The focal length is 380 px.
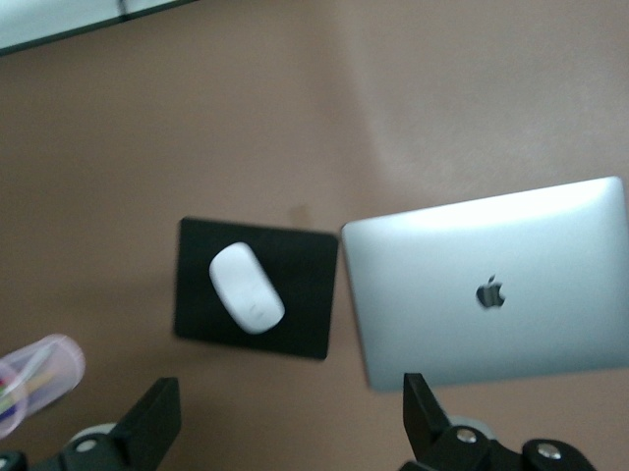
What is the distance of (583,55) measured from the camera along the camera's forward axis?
404 millimetres

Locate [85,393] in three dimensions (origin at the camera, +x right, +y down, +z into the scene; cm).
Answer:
(-32.6, 21.8, 53.2)

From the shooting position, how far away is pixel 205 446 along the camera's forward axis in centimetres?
51.1

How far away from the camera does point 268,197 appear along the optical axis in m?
0.467

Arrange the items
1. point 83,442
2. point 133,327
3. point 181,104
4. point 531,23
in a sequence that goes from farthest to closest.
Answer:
1. point 133,327
2. point 181,104
3. point 531,23
4. point 83,442

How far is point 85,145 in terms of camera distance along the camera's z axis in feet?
1.632

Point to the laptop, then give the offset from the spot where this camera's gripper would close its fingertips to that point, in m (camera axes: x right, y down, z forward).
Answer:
(490, 293), offset (0.208, 0.000, 0.269)

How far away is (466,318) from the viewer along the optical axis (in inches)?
17.31

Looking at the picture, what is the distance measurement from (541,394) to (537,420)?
0.104 ft

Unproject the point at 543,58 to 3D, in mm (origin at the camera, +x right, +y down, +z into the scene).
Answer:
(246, -197, 409)

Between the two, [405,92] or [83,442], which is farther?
[405,92]

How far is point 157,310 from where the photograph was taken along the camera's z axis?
50.3cm

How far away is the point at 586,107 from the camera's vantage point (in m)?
0.407

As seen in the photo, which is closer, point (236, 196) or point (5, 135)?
point (236, 196)

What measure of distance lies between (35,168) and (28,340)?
245 mm

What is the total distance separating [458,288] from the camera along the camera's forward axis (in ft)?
1.437

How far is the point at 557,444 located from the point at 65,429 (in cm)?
65.3

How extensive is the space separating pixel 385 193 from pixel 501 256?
149 millimetres
